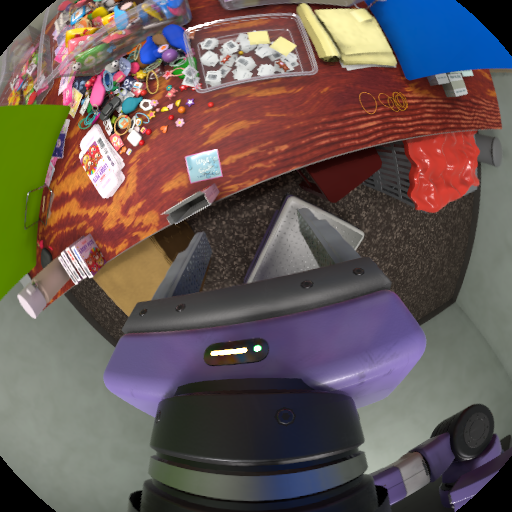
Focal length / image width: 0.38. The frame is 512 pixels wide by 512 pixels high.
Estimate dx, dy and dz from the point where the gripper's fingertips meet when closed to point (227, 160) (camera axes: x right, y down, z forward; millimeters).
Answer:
(-47, -144, 129)

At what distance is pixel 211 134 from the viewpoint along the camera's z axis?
28.8cm

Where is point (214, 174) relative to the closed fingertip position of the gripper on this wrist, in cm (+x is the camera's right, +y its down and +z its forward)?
(-7.1, -12.2, 13.9)

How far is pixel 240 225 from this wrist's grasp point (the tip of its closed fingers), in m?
0.992

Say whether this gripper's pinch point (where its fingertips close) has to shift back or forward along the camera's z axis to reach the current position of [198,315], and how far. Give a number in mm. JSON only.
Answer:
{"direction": "back", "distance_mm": 117}

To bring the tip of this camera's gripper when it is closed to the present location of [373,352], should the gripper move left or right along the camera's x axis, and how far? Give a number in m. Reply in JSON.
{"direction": "right", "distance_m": 0.032}

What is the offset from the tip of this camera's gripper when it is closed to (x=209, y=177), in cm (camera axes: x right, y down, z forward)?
(-8.0, -11.8, 14.2)

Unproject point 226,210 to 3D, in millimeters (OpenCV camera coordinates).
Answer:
(-172, -265, 1109)

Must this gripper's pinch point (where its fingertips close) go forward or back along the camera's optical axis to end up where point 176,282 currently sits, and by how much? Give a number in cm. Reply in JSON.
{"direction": "back", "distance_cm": 7.1}

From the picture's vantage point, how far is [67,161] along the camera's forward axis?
0.874ft

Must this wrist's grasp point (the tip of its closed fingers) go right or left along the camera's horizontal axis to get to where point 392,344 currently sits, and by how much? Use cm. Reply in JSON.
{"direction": "right", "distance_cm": 3.8}

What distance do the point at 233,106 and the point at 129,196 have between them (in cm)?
26.7

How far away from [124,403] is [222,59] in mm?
2791

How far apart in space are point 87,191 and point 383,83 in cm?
67.7

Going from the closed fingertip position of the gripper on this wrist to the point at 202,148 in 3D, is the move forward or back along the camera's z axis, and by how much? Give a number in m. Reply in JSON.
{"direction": "forward", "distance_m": 0.115}

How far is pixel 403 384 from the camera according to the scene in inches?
53.48

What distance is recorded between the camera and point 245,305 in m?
0.067

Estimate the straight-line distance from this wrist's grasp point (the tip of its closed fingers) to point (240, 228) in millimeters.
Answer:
999

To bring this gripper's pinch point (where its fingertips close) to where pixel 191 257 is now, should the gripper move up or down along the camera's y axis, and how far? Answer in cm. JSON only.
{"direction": "down", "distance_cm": 2.5}

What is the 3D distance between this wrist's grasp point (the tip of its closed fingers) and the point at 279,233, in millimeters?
818
